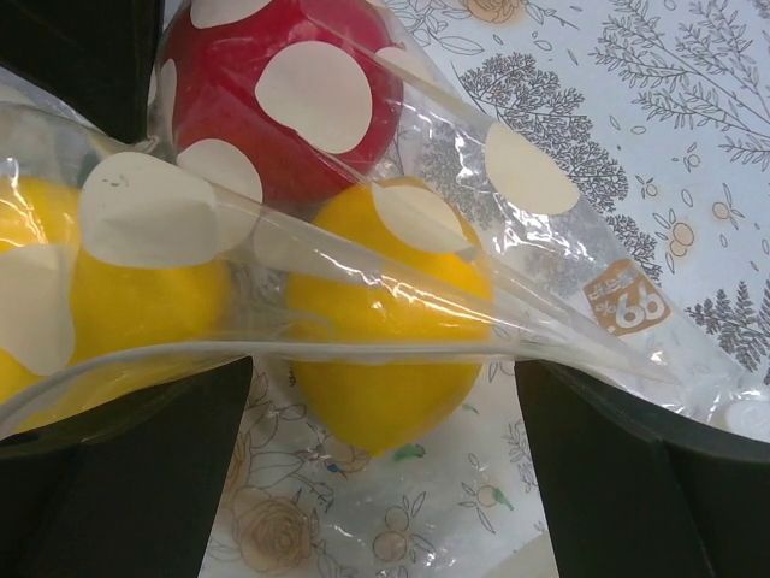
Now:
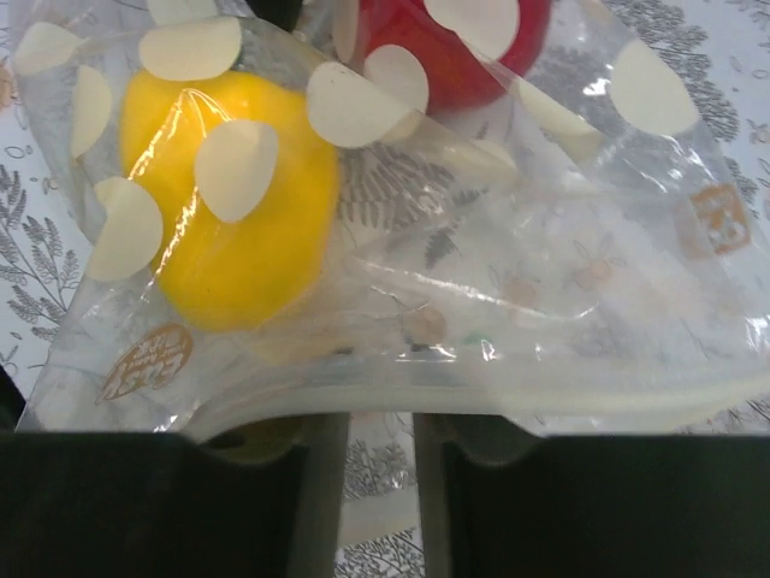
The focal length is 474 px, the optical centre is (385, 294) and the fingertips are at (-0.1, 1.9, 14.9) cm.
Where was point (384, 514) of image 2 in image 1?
out of view
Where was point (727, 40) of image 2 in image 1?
[602, 100]
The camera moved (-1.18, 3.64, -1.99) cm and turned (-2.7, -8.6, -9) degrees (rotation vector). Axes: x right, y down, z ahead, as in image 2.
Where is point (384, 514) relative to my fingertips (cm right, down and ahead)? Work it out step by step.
Match in image 1: out of view, so can't triangulate
Depth by eye ≈ 19.5 cm
Right of the camera = (x - centre x) * depth / focal length = (384 - 385) * 19.5 / 474 = 0.0 cm
Down from the camera = (y - centre y) * depth / focal length = (514 - 294) * 19.5 / 474 = 9.1 cm
From the fingertips = (right, down, depth) - fingertips = (0.0, 9.1, 19.5) - (-0.1, 1.9, 14.9) = (0.1, 7.2, 4.6) cm
Between the fingers? no
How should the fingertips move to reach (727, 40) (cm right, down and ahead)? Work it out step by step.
Match in image 1: (602, 100)
Lens distortion: small
Corrected for the turn = (602, 100) rotated by (2.7, 8.6, 9) degrees = (735, 101)
Parallax in y = 101 - 40 = 61 px
Pixels from centre = 101 - 294 = -193 px
Depth = (focal length * move down - pixels from centre * move ahead) / parallax = (474 * 3.64 - (-193) * (-1.99)) / 61 = (1725.36 - 384.07) / 61 = 1341.29 / 61 = 22.0 cm
Right of the camera ≈ 16.1 cm
Down from the camera ≈ -11.9 cm
From the fingertips = (right, down, depth) - fingertips = (16.1, -11.9, 22.0) - (-0.1, 1.9, 14.9) = (16.2, -13.8, 7.1) cm
Between the fingers? no
